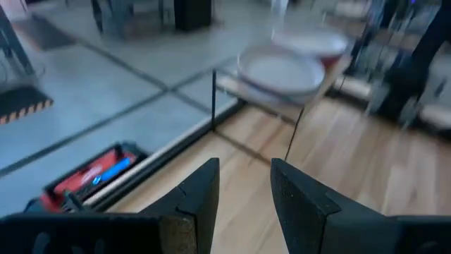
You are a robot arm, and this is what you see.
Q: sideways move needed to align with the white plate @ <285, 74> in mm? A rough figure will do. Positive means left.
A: -117
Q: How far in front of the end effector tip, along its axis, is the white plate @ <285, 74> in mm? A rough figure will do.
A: 414
